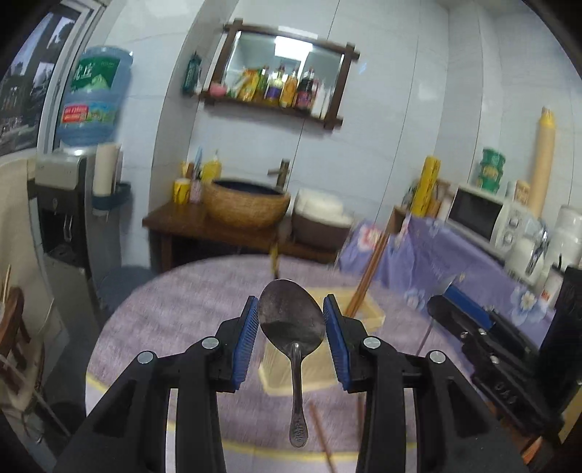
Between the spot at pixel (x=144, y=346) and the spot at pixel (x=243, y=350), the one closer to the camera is the spot at pixel (x=243, y=350).
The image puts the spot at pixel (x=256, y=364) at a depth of 12.9 inches.
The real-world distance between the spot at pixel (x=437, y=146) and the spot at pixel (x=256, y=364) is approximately 61.4 inches.
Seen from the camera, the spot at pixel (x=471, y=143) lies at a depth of 33.8 inches.
